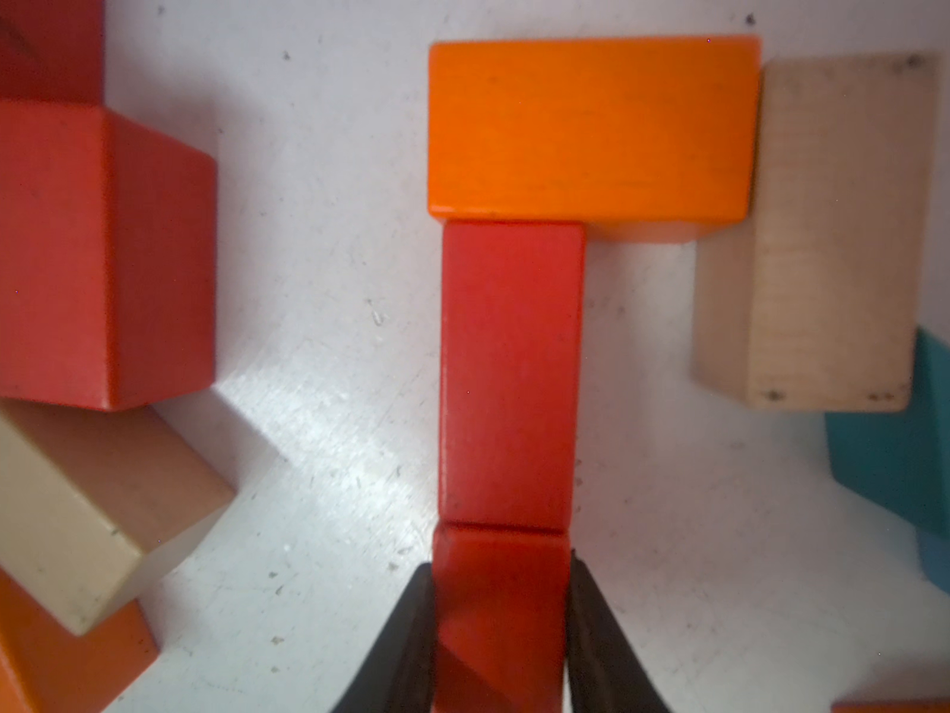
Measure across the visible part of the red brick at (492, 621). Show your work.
Actual span ≈ 2.6 cm
Opposite edges: (435, 618), (564, 625)
Span in pixels = √((564 - 435)² + (625 - 618)²) = 129 px
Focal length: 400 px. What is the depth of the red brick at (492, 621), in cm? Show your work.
Depth = focal length · actual span / span in pixels = 400 · 2.6 / 129 = 8.1 cm
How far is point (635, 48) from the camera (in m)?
0.07
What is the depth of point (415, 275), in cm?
10.6
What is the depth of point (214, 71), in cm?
10.3
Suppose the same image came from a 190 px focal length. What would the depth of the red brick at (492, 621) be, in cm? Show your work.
Depth = focal length · actual span / span in pixels = 190 · 2.6 / 129 = 3.8 cm
